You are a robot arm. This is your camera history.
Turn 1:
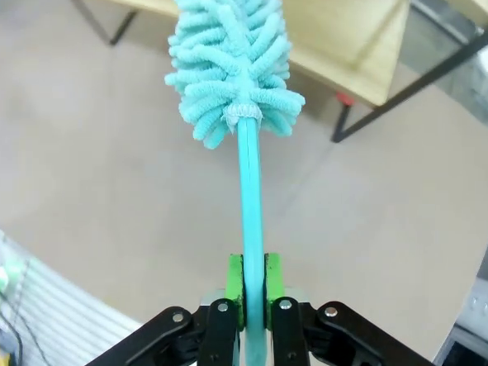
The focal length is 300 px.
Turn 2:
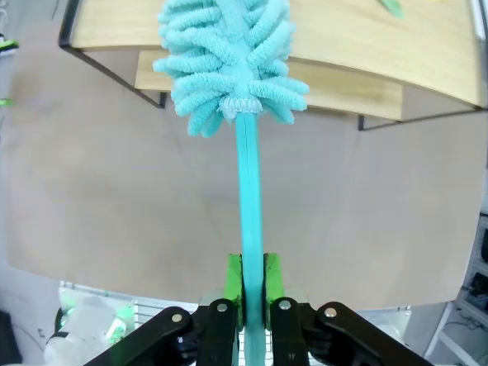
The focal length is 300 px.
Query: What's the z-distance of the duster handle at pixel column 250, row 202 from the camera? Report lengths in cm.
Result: ~12.3 centimetres
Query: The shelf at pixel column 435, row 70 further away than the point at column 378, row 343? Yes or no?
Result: yes
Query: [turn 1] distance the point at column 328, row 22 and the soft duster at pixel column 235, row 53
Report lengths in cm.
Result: ~21.7 centimetres
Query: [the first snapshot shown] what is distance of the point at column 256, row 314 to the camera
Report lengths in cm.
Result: ~12.1 centimetres
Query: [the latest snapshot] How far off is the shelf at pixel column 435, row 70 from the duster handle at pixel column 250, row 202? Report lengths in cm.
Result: ~22.7 centimetres
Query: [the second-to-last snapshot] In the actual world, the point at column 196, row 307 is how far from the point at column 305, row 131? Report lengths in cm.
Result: ~31.4 centimetres
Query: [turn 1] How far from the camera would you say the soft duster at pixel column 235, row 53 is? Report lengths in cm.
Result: ~12.9 centimetres
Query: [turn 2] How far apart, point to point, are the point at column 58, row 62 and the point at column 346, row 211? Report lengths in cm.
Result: ~69.3 centimetres
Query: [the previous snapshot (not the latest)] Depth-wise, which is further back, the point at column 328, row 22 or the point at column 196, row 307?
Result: the point at column 196, row 307
